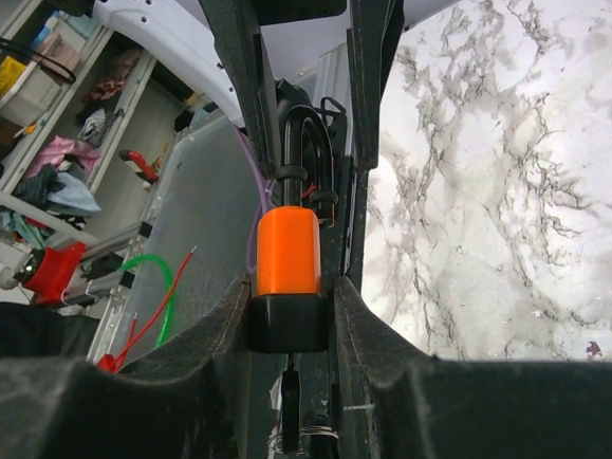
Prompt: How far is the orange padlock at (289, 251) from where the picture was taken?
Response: 0.118 metres

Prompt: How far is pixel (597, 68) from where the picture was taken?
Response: 0.405 metres

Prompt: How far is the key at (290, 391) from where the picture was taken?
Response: 0.119 metres

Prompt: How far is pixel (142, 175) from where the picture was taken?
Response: 1.002 metres

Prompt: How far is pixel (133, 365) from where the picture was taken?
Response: 0.076 metres

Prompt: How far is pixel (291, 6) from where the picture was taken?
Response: 0.179 metres

